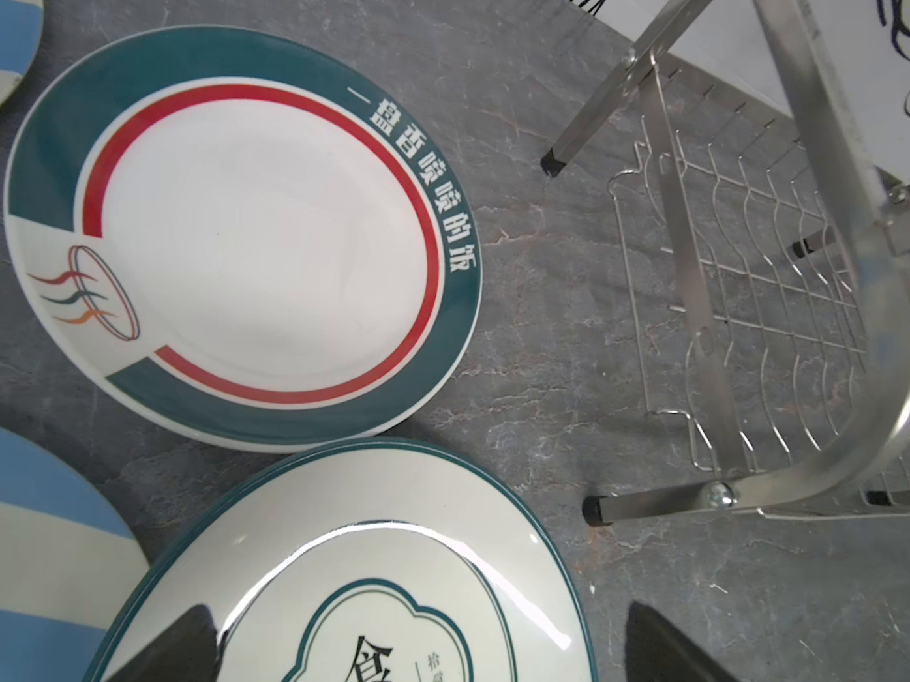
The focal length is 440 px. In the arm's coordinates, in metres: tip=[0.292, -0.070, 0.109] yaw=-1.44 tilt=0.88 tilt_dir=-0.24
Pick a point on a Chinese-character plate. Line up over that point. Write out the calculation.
Chinese-character plate: pixel (376, 572)
Where the gripper would land: (324, 585)
Offset right in the image: about 0.023 m
Offset up in the image: about 0.004 m
Image right, in the arm's axes = (cos(yaw), sin(yaw)) = (cos(-1.44), sin(-1.44)) = (0.130, -0.991)
Image up, in the arm's axes = (-sin(yaw), cos(yaw)) = (0.991, 0.130)
Move = offset right * image right + offset up * image up = 0.023 * (0.130, -0.991) + 0.004 * (0.991, 0.130) = (0.007, -0.022) m
New position = tip + move = (0.292, -0.070) + (0.007, -0.022) = (0.299, -0.092) m
Length of the move = sqrt(0.007^2 + (-0.022)^2) = 0.023 m
Lined up before moving (within 0.02 m)? 0.023 >= 0.02, so no
